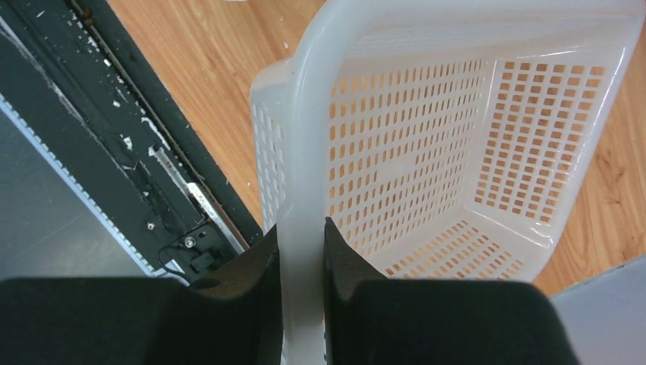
**Question:** Could you estimate how far the spot at [353, 256] is from the camera, in inches?
**Answer:** 3.8

**Question:** Could you estimate how far the spot at [365, 58] is from the camera, in inches?
**Answer:** 7.6

**Question:** Could you estimate how far the spot at [238, 89] is from the camera, in inches?
**Answer:** 14.2

**Question:** Could you estimate how far the spot at [98, 31] is from the camera, in inches?
**Answer:** 13.4

